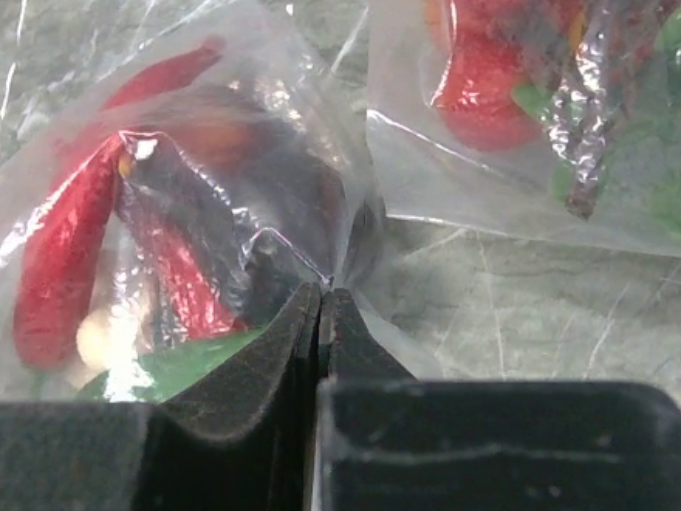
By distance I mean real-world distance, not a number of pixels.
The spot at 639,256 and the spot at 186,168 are 155 millimetres apart.
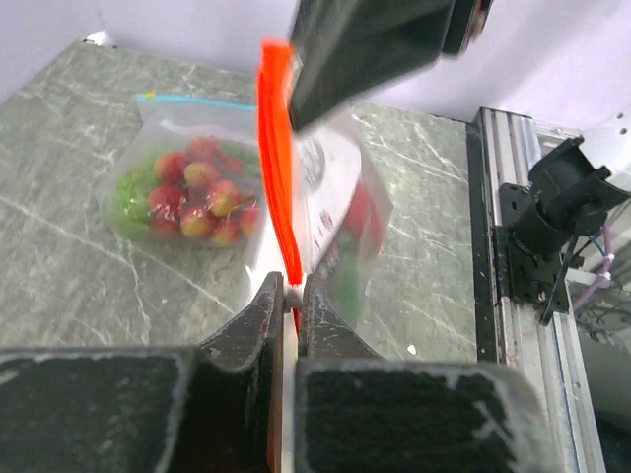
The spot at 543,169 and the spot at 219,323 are 390 millimetres apart.
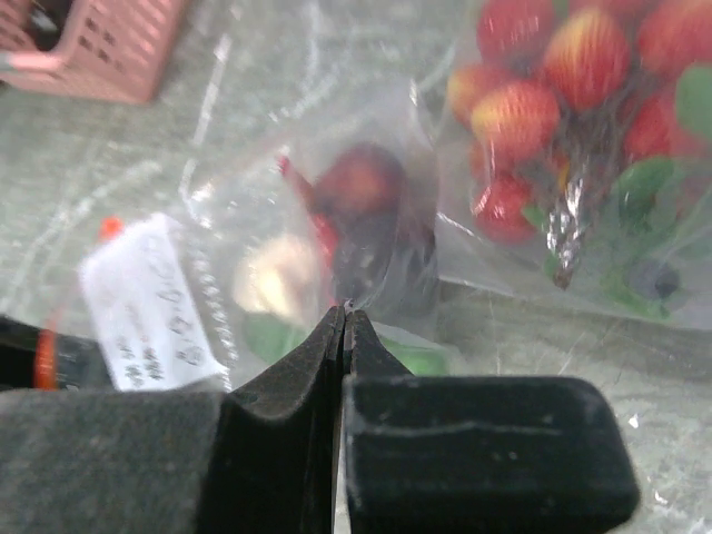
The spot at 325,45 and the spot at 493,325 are 242 millimetres apart.
